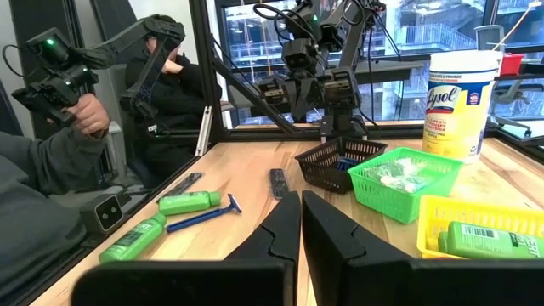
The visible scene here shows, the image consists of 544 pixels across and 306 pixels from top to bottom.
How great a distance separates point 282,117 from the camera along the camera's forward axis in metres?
0.791

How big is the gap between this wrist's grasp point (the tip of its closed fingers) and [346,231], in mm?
39

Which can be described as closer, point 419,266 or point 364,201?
point 419,266

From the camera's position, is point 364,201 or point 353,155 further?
point 353,155

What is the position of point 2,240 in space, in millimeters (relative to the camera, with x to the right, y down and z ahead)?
(-490, 154, 493)

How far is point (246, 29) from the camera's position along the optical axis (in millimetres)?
3538

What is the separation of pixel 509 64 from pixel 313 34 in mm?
2400

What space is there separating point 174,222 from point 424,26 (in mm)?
3684

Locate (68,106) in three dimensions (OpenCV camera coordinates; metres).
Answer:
(-0.397, -0.089, 0.523)

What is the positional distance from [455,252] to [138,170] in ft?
5.138

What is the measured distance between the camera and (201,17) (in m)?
0.702

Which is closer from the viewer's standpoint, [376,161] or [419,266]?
[419,266]

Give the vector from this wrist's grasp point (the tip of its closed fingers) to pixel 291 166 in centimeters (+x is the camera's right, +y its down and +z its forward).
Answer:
(2.2, 0.9, 50.3)

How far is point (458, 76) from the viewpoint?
49.9cm

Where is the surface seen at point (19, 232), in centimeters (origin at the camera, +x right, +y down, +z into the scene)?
(-48.7, 14.9, 52.0)

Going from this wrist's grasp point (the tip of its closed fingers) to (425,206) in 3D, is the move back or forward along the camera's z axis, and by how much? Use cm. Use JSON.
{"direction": "forward", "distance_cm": 21.8}

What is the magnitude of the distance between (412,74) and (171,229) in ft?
3.962

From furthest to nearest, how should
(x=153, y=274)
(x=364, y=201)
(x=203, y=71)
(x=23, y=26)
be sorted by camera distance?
(x=23, y=26) → (x=203, y=71) → (x=364, y=201) → (x=153, y=274)

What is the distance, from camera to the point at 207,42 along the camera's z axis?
723 mm

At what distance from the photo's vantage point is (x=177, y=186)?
0.553m

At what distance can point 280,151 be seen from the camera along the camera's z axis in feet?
2.292

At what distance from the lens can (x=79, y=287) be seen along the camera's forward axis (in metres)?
0.036

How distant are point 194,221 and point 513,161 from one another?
614 millimetres

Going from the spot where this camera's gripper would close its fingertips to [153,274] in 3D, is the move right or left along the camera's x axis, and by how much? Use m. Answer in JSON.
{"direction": "left", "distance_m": 0.026}

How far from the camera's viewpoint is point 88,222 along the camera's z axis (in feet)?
1.305

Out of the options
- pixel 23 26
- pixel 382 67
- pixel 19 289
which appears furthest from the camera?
pixel 23 26

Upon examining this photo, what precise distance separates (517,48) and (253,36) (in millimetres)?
3077
